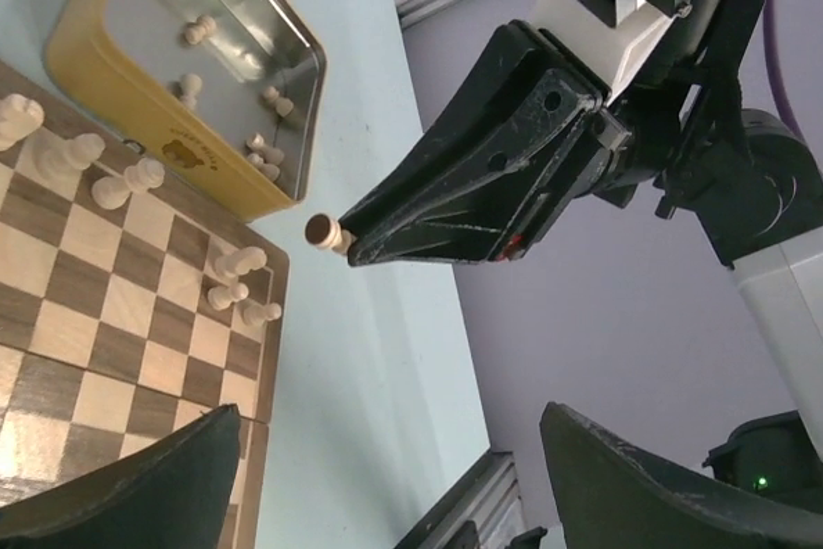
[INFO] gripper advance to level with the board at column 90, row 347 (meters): 0.100
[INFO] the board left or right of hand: left
